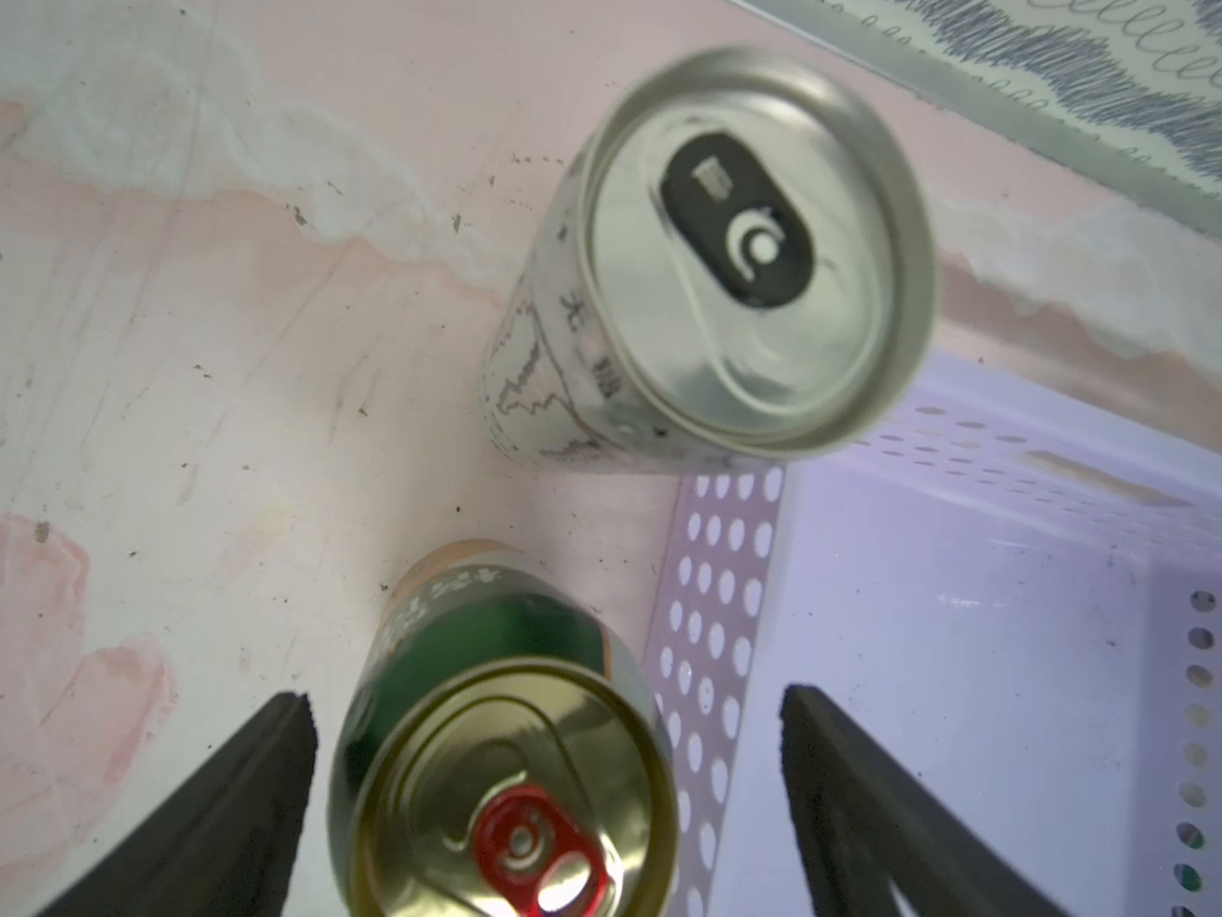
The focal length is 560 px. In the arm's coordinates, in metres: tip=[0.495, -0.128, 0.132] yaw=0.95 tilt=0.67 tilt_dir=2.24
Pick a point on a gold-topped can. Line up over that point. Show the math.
Gold-topped can: at (502, 791)
Spot straight below the gripper: (546, 722)
Error right in the image ≈ -0.007 m
Error up in the image ≈ -0.009 m
Image right, in the arm's axes = (cos(yaw), sin(yaw)) = (cos(0.95), sin(0.95)) = (0.582, 0.813)
Image up, in the arm's axes = (-sin(yaw), cos(yaw)) = (-0.813, 0.582)
Move = error right × image right + error up × image up = -0.007 × (0.582, 0.813) + (-0.009) × (-0.813, 0.582) = (0.003, -0.011) m
New position = tip + move = (0.495, -0.128) + (0.003, -0.011) = (0.498, -0.139) m
Distance to move = √(0.003² + (-0.011)²) = 0.011 m
Lined up already (within 0.02 m)? 0.011 < 0.02, so yes
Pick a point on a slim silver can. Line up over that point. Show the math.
Slim silver can: at (751, 255)
Spot straight below the gripper: (546, 722)
Error right in the image ≈ 0.022 m
Error up in the image ≈ 0.066 m
Image right, in the arm's axes = (cos(yaw), sin(yaw)) = (cos(0.95), sin(0.95)) = (0.582, 0.813)
Image up, in the arm's axes = (-sin(yaw), cos(yaw)) = (-0.813, 0.582)
Move = error right × image right + error up × image up = 0.022 × (0.582, 0.813) + 0.066 × (-0.813, 0.582) = (-0.041, 0.056) m
New position = tip + move = (0.495, -0.128) + (-0.041, 0.056) = (0.454, -0.072) m
Distance to move = √((-0.041)² + 0.056²) = 0.069 m
Lined up already (within 0.02 m)? 0.069 ≥ 0.02, so no
